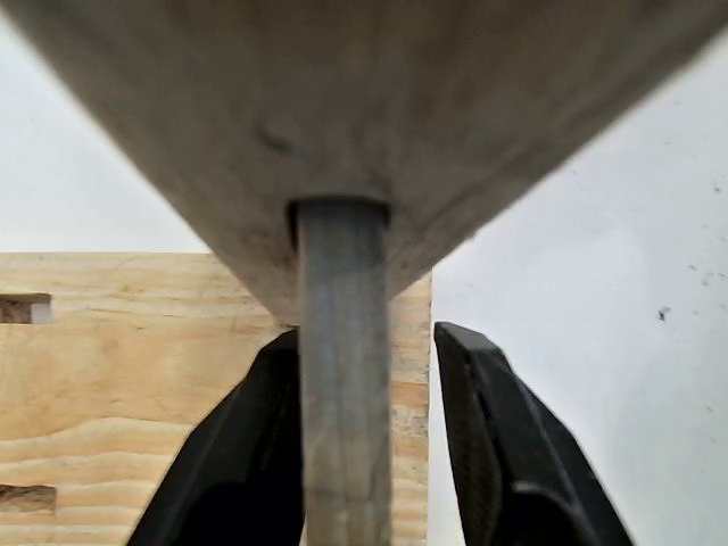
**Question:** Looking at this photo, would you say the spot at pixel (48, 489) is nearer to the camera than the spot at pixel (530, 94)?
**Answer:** No.

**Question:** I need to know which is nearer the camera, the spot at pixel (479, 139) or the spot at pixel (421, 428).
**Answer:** The spot at pixel (479, 139).

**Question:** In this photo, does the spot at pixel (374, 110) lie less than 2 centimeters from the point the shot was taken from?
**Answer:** No.

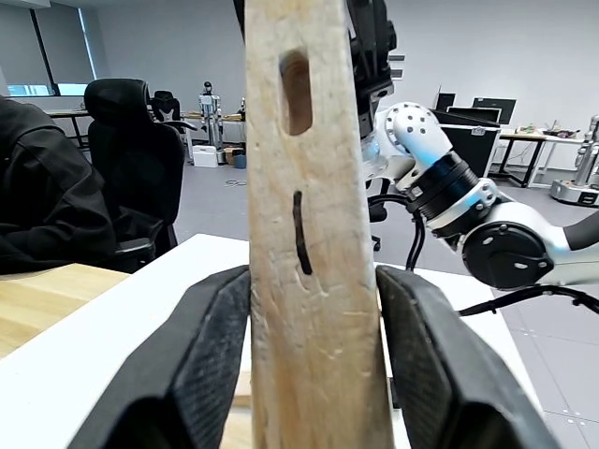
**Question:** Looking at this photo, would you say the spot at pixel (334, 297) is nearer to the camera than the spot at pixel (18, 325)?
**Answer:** Yes.

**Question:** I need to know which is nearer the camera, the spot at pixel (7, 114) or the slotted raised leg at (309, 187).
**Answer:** The slotted raised leg at (309, 187).

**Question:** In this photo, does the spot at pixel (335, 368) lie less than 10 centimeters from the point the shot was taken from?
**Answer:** Yes.

